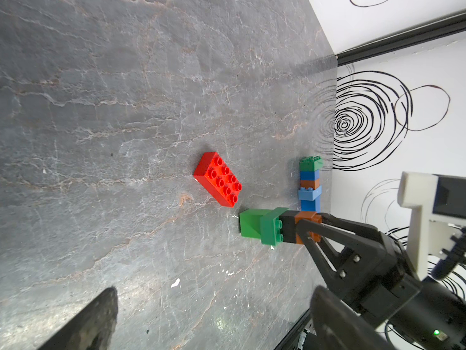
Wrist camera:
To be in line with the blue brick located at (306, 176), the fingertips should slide 0.211 meters to the right.
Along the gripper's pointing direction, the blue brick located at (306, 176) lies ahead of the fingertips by 0.355 meters.
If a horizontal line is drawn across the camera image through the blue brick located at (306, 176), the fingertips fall below it.
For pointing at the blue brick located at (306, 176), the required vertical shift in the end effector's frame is down.
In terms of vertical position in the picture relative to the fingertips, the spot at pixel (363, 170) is further up.
